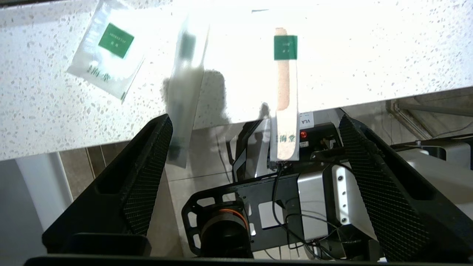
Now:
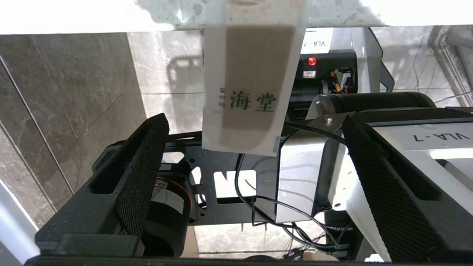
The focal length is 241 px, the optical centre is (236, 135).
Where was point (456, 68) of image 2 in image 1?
[415, 124]
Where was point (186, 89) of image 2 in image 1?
[206, 172]
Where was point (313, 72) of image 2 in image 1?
[306, 142]
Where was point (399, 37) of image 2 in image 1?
[364, 109]
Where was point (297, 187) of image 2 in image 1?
[313, 207]
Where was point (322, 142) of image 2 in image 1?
[321, 174]
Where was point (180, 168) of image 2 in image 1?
[238, 203]
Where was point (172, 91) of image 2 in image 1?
[193, 176]
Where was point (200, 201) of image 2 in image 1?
[251, 230]
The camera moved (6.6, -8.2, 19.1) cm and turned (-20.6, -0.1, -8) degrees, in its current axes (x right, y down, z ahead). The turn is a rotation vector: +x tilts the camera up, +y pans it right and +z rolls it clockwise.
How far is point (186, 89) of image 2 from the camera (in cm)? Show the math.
Match in image 1: (206, 172)
Lens distortion: small
With the camera's turn undone = (206, 172) rotated by (20.6, 0.1, 8) degrees = (207, 80)
Disparity in x = 207 - 186 = 21 px
Pixels from centre = 207 - 236 = -29 px
Depth = (focal length * move right - pixels from centre * move ahead) / disparity = (241 * 6.6 - (-29) * 19.1) / 21 = (1590.6 - (-553.9)) / 21 = 2144.5 / 21 = 102.1 cm
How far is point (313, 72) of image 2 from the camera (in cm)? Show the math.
Match in image 1: (306, 142)
Lens distortion: small
With the camera's turn undone = (306, 142) rotated by (20.6, 0.1, 8) degrees = (314, 63)
Disparity in y = 63 - 72 = -9 px, too small to triangulate
Estimated depth ≈ 76.0 cm
